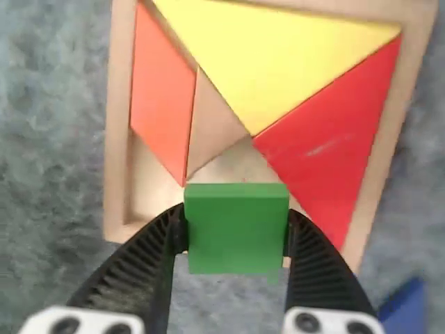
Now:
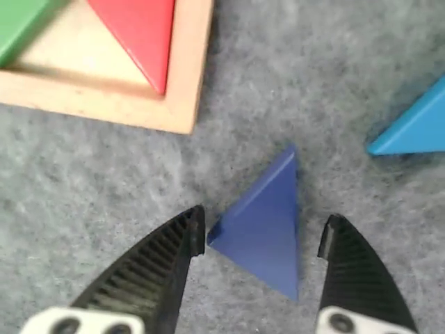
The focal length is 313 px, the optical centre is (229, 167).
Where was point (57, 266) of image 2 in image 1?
out of view
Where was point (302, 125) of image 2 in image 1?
[425, 261]
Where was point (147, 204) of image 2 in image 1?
hidden
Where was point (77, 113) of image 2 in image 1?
hidden
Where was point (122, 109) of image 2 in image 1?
hidden
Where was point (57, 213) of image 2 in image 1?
[239, 321]
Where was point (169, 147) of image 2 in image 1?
hidden
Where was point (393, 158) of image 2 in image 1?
out of view
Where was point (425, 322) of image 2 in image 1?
out of view
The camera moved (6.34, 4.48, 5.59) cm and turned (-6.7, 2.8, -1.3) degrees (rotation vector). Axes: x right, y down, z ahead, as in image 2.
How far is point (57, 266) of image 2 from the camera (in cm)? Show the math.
Same point in image 1: out of view, so can't triangulate
Estimated depth ≈ 13.5 cm
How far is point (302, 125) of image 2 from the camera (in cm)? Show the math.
Same point in image 1: (425, 261)
Lens distortion: small
Without the rotation = (425, 261) rotated by (6.7, -2.8, 1.3) degrees = (398, 224)
Shift in y = 224 - 125 = 99 px
Pixels from centre = 224 - 167 = 57 px
Depth = (focal length × move down - pixels from centre × move ahead) / shift = (313 × 4.48 - 57 × 5.59) / 99 = (1402.24 - 318.63) / 99 = 1083.61 / 99 = 10.9 cm
